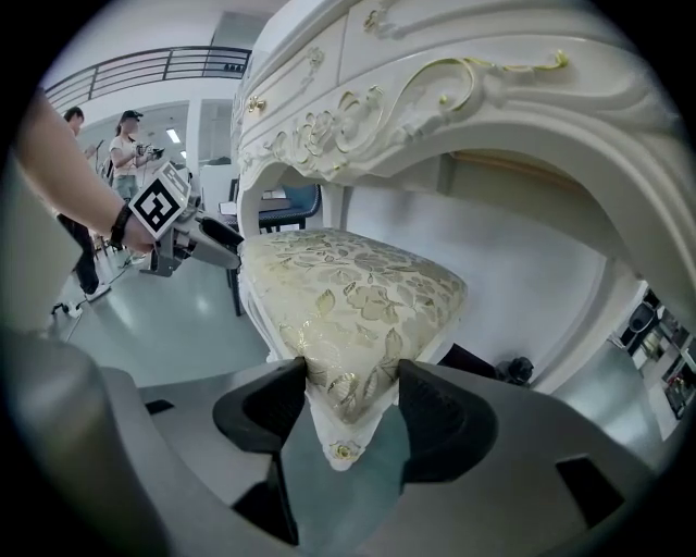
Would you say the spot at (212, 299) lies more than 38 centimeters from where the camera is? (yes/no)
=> Yes
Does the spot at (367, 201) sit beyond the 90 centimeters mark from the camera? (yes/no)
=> No
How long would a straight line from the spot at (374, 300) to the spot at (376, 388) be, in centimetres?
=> 5.7 centimeters
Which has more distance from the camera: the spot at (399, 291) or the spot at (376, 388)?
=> The spot at (399, 291)
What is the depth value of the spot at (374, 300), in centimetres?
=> 11.4 centimeters
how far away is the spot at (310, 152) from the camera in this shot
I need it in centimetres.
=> 13.3 centimeters
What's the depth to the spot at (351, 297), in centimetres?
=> 11.5 centimeters
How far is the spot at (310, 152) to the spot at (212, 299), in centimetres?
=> 94.8 centimeters
